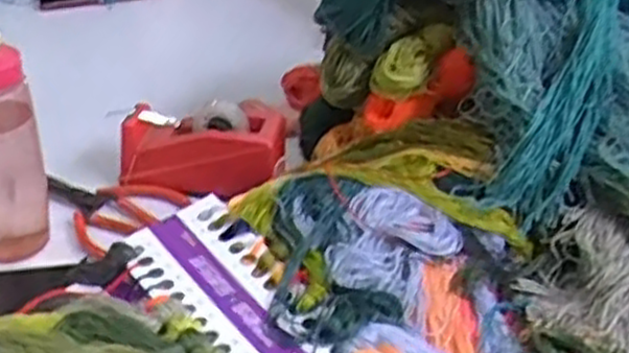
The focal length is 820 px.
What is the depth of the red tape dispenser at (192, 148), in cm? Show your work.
Edge pixels: (120, 148), (285, 148)
Actual span ≈ 15.3 cm
Span in the image = 285 - 120 = 165 px
Distance from the camera = focal length * actual span / span in the image = 820 * 15.3 / 165 = 76.0 cm
